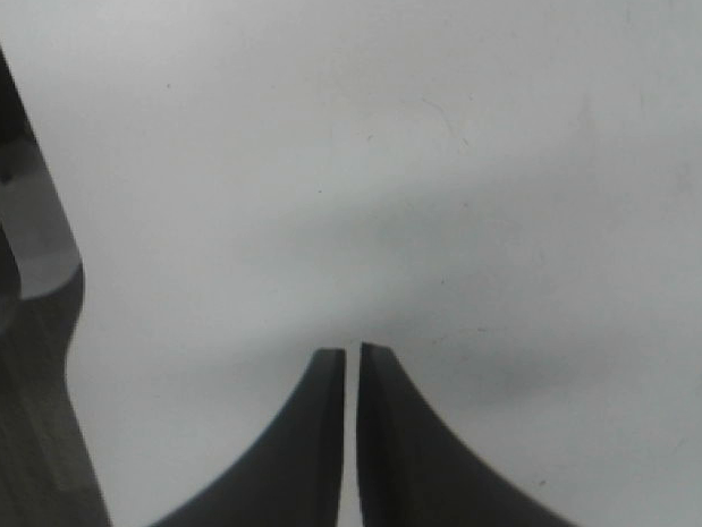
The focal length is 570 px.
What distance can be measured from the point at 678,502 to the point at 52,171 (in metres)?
0.34

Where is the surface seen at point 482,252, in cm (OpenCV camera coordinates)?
(5.9, -0.5, 25.5)

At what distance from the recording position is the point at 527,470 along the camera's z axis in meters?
0.29

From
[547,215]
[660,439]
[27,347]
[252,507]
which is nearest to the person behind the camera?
[252,507]

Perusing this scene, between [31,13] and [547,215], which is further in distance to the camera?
[547,215]

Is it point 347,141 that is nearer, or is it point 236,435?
point 347,141

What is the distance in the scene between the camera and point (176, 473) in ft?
0.89

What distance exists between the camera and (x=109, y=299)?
0.25 m

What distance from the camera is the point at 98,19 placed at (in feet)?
0.71

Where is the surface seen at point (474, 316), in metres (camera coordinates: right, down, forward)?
(0.057, 0.025, 0.264)

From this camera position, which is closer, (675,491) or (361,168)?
(361,168)

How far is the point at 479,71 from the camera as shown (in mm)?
234

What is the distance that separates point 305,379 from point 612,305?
21.1cm

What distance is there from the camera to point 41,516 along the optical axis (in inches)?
47.83

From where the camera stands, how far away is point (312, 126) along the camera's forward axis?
23.4 cm

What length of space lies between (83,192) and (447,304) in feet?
0.54

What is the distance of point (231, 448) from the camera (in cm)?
27.1

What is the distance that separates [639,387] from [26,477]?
127.2cm

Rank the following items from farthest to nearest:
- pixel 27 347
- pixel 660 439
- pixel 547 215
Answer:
pixel 27 347
pixel 660 439
pixel 547 215

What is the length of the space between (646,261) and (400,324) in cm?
11.7

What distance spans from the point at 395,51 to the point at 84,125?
0.423 ft

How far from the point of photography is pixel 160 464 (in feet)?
0.89

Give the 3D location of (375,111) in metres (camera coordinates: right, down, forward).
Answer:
(0.010, -0.064, 0.235)
